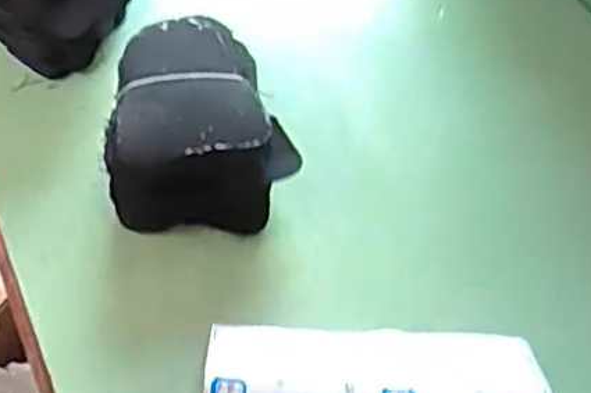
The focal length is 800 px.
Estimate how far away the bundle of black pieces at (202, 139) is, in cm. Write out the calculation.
Endpoints: (202, 16), (202, 226)
Real span ≈ 15.1 cm
Span in pixels = 226 − 16 = 210 px
Distance = focal length × real span / span in pixels = 800 × 15.1 / 210 = 57.5 cm
